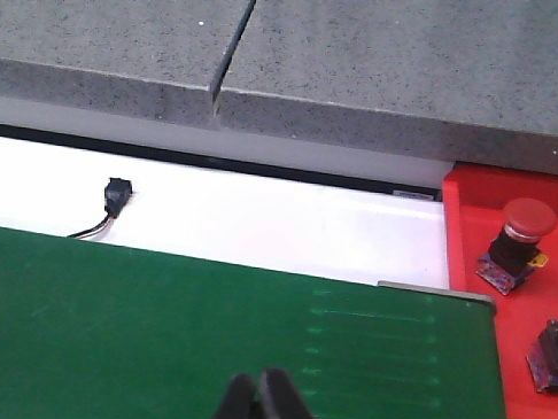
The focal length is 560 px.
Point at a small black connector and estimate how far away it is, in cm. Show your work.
Location: (117, 192)
Opposite edges: (108, 213), (125, 179)
Apparent size = √((125 − 108)² + (213 − 179)²) = 38 px
True size ≈ 3.7 cm
Depth = focal length × true size ÷ apparent size = 560 × 3.7 ÷ 38 = 54.5 cm
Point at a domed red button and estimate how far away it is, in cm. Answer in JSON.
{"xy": [531, 217], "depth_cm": 41.7}
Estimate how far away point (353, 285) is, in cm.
37.9
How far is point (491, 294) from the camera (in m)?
0.466
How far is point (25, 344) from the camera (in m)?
0.342
